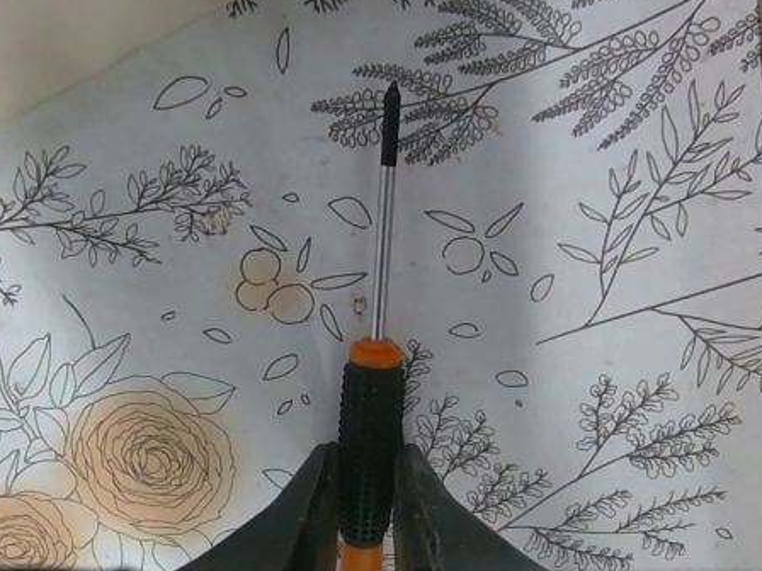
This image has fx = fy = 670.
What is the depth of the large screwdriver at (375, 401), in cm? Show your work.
Physical span ~ 1.2 cm
Opposite edges: (342, 400), (401, 403)
Apparent span = sqrt((401 - 342)**2 + (403 - 400)**2) = 59 px
Depth = focal length * physical span / apparent span = 670 * 1.2 / 59 = 13.6 cm
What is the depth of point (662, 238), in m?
0.133
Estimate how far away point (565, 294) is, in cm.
13.8
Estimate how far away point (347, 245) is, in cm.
13.5
